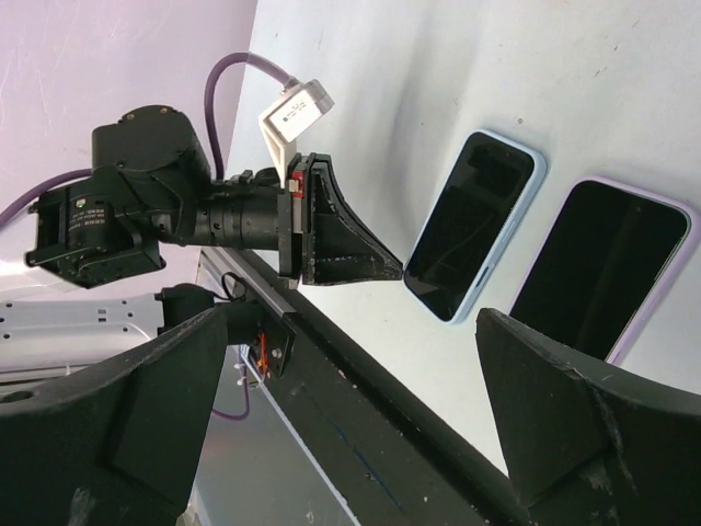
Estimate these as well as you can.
Which is closer: the lilac phone seen at column 602, row 269, pixel column 356, row 472?

lilac phone seen at column 602, row 269

In this picture, how far from the camera is pixel column 573, row 158? (Unit: centimeters) Round it.

28

how far between pixel column 276, row 345 and the lilac phone seen at column 602, row 269
(Unit: centimeters) Round it.

43

Work out how much farther pixel column 276, row 345 lies from the camera than pixel column 181, row 397 does. (Unit: centimeters) Round it.

48

the depth at pixel column 72, row 125? (Unit: centimeters) Round it.

67

What's the z-distance of pixel column 392, row 205 from the camera? (Unit: centimeters) Round it.

43

What is the distance between the camera and pixel column 354, row 209? (Unit: centimeters) Round it.

47

Distance, pixel column 356, row 472 to pixel column 392, row 205? (Unit: centimeters) Round it.

28

